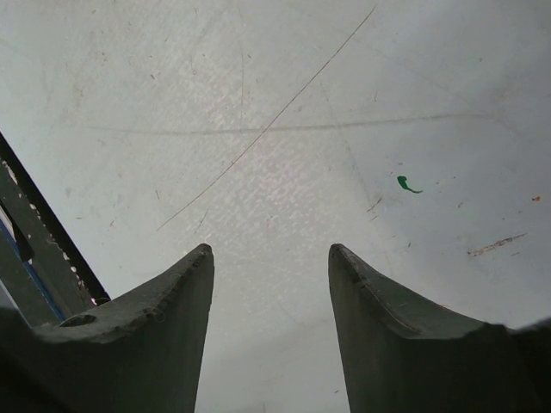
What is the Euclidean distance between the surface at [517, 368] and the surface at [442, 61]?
147 mm
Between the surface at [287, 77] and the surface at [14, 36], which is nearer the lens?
The surface at [287, 77]
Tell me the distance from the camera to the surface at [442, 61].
156 mm
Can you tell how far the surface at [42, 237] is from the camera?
329 mm
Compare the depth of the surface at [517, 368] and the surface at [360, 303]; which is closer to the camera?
The surface at [517, 368]
